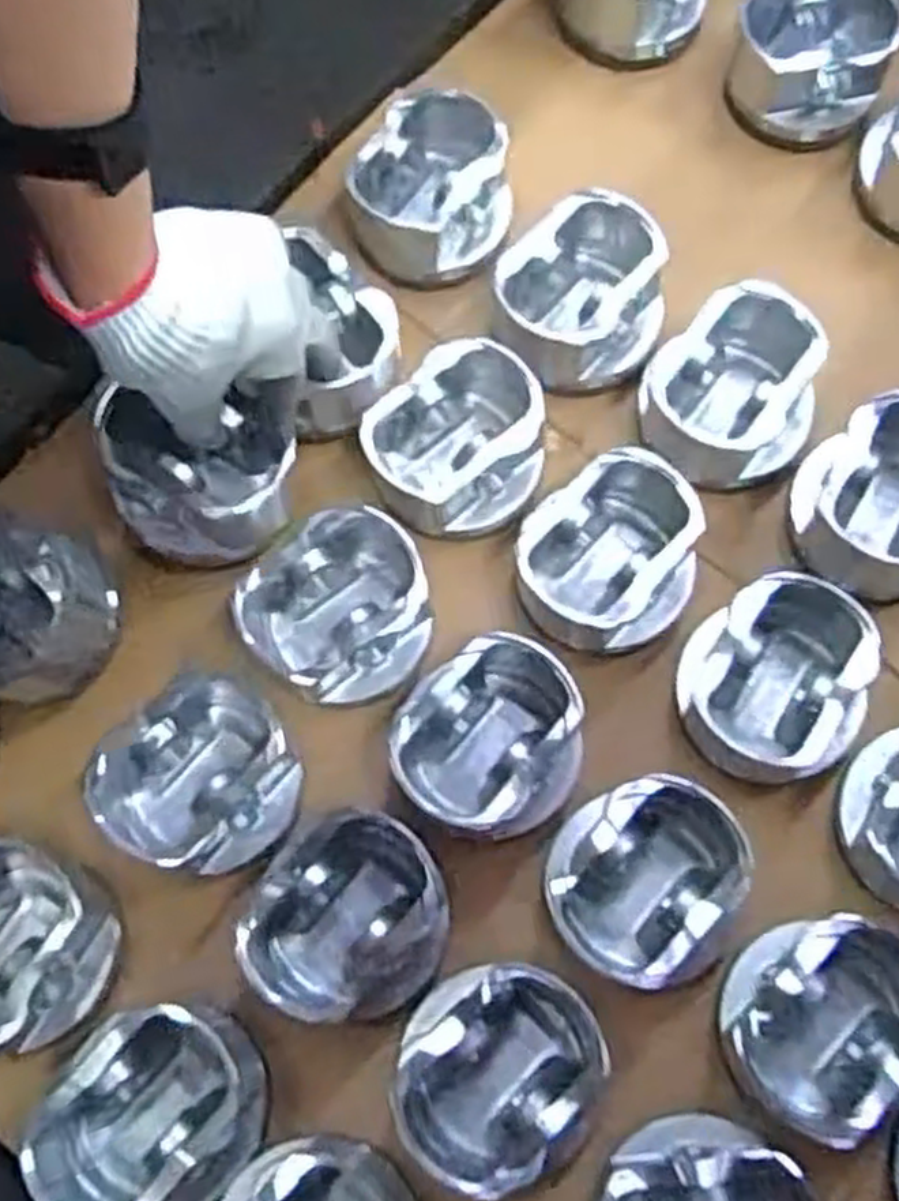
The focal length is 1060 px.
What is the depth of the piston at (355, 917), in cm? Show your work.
Opposite edges: (233, 922), (450, 922)
True size ≈ 10.3 cm
Size in the image = 450 - 233 = 217 px
Depth = focal length * true size / size in the image = 1060 * 10.3 / 217 = 50.3 cm
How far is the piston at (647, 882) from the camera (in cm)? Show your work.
Opposite edges: (647, 774), (647, 992)
True size ≈ 10.4 cm
Size in the image = 992 - 774 = 218 px
Depth = focal length * true size / size in the image = 1060 * 10.4 / 218 = 50.6 cm
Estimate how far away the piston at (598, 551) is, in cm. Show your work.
Opposite edges: (616, 447), (616, 655)
True size ≈ 10.7 cm
Size in the image = 655 - 447 = 208 px
Depth = focal length * true size / size in the image = 1060 * 10.7 / 208 = 54.5 cm
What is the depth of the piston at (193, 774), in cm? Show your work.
Opposite edges: (107, 842), (272, 709)
True size ≈ 10.5 cm
Size in the image = sqrt((272 - 107)^2 + (842 - 709)^2) = 212 px
Depth = focal length * true size / size in the image = 1060 * 10.5 / 212 = 52.5 cm
